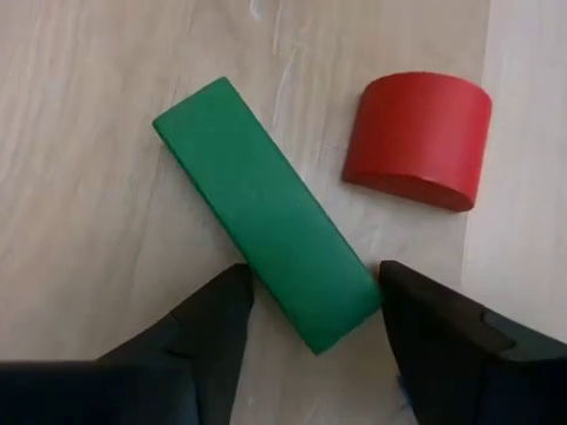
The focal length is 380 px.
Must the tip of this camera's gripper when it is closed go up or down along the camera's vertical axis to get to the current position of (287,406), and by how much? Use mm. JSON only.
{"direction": "down", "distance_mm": 33}

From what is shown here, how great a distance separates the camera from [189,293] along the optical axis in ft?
0.34

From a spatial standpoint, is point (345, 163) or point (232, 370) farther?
point (345, 163)

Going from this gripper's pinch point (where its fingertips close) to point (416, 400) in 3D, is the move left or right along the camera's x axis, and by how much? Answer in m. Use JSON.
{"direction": "right", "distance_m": 0.020}

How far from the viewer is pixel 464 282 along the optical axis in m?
0.11

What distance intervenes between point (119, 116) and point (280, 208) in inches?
2.18

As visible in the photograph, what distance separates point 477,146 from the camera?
0.10 meters

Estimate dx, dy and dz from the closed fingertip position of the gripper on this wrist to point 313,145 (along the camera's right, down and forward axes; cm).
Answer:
(0.1, -3.8, 0.3)

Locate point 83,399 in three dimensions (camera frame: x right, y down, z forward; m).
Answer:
(-0.019, 0.018, 0.036)

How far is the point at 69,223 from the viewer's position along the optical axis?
0.338 feet

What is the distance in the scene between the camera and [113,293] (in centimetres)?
10.2

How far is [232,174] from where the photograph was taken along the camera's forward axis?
0.309 feet

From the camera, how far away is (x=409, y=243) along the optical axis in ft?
0.36

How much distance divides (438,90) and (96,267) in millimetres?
101

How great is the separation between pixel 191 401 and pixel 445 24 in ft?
0.41

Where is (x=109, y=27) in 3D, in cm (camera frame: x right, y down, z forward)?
(-5.2, -5.5, 11.1)

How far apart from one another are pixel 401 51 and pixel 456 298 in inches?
3.05

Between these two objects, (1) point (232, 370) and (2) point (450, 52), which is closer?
(1) point (232, 370)

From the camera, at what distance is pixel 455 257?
0.364 ft

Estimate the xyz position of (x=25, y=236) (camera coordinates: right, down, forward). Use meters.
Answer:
(-0.071, 0.007, 0.102)

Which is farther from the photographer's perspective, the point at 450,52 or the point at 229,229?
the point at 450,52

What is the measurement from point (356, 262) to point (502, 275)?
0.05 meters

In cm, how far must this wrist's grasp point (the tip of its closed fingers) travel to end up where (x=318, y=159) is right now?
3.4

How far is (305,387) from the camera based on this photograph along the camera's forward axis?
0.10 meters

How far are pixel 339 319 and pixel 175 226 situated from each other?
5.1 centimetres
